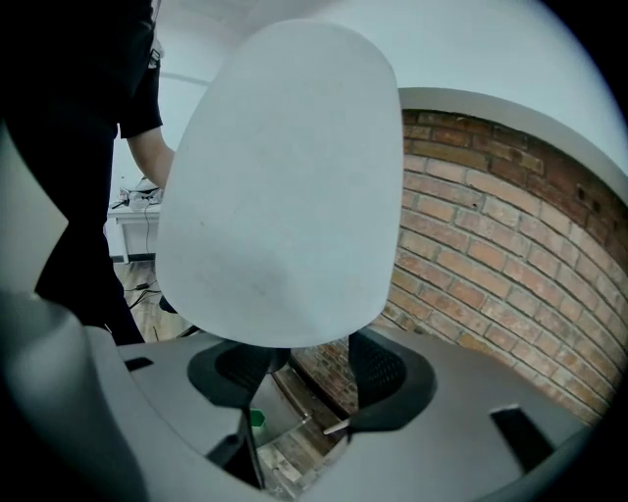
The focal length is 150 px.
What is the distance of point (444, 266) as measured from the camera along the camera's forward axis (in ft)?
1.111

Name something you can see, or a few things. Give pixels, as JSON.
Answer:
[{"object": "shade", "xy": [279, 186]}]

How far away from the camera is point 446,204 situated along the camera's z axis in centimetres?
32.5

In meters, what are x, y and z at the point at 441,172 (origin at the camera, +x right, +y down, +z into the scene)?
(0.374, -0.227, 0.323)

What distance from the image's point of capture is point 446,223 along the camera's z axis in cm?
33.0

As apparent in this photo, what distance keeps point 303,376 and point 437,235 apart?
1064 millimetres

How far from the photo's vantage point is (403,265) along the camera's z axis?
1.392 ft

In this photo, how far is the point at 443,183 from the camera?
324mm

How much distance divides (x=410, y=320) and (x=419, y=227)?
0.293 metres

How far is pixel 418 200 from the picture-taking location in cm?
38.1

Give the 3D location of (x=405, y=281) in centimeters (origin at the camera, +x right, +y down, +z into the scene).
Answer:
(29.5, 10.0, 42.0)

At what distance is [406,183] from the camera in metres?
0.400

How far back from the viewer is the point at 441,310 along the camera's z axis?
1.122 feet

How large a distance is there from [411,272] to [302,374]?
928 mm
